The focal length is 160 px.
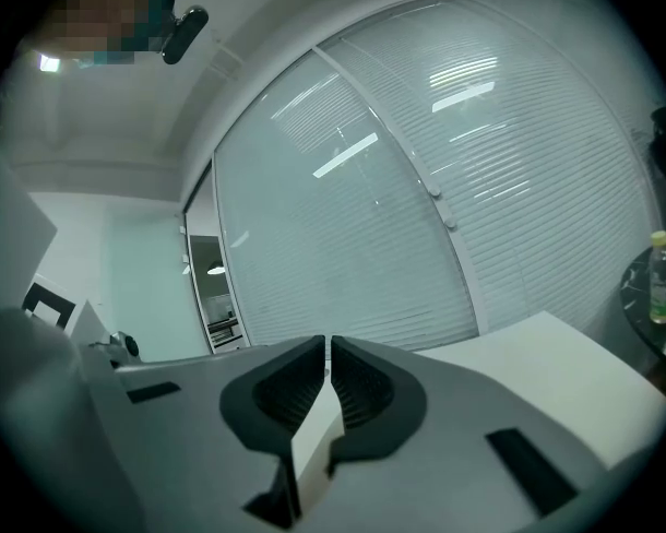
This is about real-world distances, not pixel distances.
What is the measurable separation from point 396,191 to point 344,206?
0.181 m

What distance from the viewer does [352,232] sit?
0.542 metres

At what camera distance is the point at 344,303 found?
57.8 cm

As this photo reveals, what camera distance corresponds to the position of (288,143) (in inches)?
25.05

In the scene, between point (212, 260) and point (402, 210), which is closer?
point (402, 210)

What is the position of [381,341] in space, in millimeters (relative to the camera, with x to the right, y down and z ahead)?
(165, 255, 525)

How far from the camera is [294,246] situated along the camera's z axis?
0.662m

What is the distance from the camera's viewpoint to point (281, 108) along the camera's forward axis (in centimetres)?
64.8

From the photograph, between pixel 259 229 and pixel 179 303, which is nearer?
pixel 259 229

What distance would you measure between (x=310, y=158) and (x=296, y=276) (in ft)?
1.608

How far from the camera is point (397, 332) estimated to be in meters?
0.498

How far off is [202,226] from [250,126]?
5.198ft

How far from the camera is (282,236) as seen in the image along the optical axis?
0.689 metres

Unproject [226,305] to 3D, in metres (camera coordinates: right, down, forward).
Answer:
(-2.337, 0.876, 3.221)

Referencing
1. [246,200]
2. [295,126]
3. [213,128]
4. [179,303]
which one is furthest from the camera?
[179,303]

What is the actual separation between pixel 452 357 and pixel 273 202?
861 mm

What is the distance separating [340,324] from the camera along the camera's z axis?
1.949 feet

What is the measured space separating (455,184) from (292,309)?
0.745 meters

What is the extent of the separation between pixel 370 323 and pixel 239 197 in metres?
0.943

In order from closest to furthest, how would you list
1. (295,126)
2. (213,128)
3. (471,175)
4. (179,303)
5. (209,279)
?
(471,175), (295,126), (213,128), (179,303), (209,279)

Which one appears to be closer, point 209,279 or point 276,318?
point 276,318

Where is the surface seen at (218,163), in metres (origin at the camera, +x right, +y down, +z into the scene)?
(-0.871, -0.779, 0.968)

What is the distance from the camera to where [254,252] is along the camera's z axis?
2.578ft
